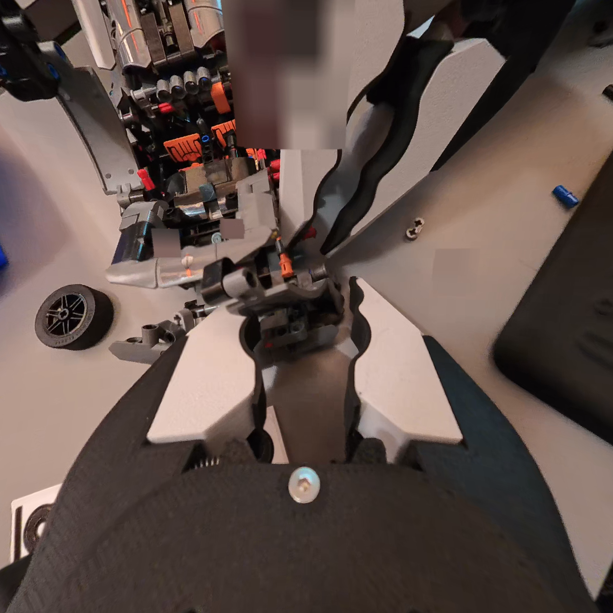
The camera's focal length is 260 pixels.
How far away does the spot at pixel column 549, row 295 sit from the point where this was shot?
133mm
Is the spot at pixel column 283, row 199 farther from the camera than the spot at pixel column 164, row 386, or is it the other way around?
The spot at pixel column 283, row 199
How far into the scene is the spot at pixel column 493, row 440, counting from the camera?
60mm
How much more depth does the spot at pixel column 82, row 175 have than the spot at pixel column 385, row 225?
48mm
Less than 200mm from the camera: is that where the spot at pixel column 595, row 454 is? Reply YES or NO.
YES
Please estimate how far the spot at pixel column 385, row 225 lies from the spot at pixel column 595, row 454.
158mm
